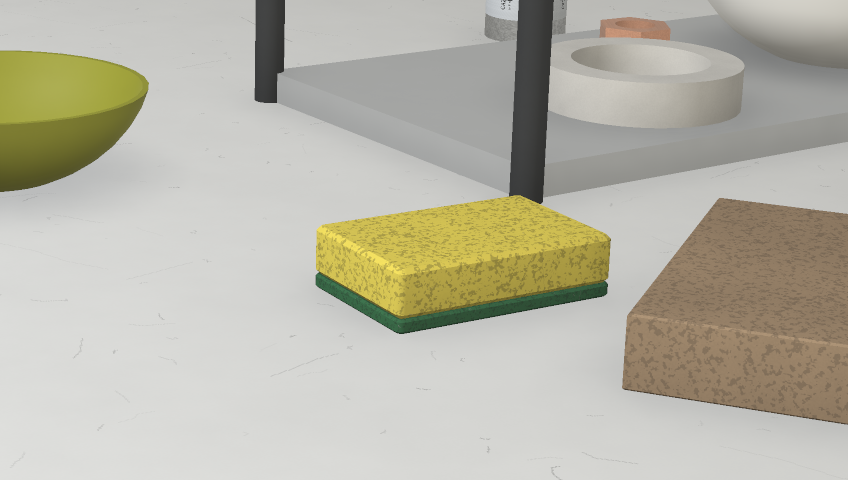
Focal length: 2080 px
Find the distance between the sponge at (x=461, y=262) and the camera.
[A] 47.3 centimetres
[B] 83.0 centimetres
[C] 26.9 centimetres
[B] 83.0 centimetres
Between the spot at pixel (x=476, y=179) and the sponge at (x=461, y=262), what's the distance?
[A] 42.0 centimetres
[B] 21.1 centimetres
[C] 83.7 centimetres
[D] 10.6 centimetres
[B] 21.1 centimetres
From where the camera stands, is the spot at pixel (x=476, y=179) or the spot at pixel (x=664, y=338) closer?
[A] the spot at pixel (x=476, y=179)
[B] the spot at pixel (x=664, y=338)
[B] the spot at pixel (x=664, y=338)
As seen in the photo, which lies farther from the camera: the spot at pixel (x=757, y=364) or the spot at pixel (x=267, y=63)?
[A] the spot at pixel (x=757, y=364)
[B] the spot at pixel (x=267, y=63)
[B] the spot at pixel (x=267, y=63)
